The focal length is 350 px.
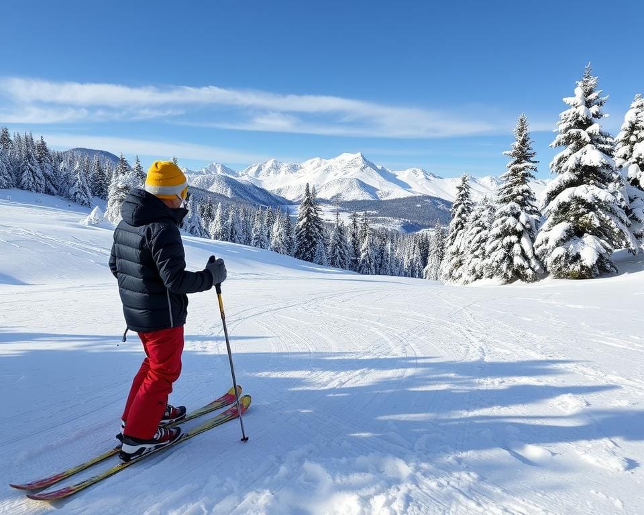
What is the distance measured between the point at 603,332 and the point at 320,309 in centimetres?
561

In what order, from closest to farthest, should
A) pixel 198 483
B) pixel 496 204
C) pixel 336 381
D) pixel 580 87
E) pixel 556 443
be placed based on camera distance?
pixel 198 483 < pixel 556 443 < pixel 336 381 < pixel 580 87 < pixel 496 204

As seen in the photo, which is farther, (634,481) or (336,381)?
(336,381)

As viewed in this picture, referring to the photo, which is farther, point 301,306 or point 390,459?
point 301,306

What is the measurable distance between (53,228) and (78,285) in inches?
478

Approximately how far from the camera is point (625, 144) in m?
21.1

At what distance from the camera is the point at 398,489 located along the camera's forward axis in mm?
2289

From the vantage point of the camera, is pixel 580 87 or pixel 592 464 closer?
pixel 592 464

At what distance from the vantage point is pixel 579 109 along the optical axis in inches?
709

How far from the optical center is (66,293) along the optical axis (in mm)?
10016

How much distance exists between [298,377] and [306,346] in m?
1.24

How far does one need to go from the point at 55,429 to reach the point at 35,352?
2.35m

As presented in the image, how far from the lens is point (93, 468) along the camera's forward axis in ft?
8.34

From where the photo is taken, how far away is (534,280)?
20516mm

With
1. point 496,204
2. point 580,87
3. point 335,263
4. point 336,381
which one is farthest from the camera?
point 335,263

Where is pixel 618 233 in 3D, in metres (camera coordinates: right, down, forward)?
(14.44, -1.19, 17.16)

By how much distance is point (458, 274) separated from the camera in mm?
29312

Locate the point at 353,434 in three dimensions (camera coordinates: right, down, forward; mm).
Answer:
(270, 1497, 2980)

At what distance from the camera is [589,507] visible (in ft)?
7.08

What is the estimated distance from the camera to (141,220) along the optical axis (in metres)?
2.62

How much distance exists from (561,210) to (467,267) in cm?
846

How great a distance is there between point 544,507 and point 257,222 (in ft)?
227

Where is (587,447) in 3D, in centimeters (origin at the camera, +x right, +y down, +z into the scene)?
(209, 149, 277)
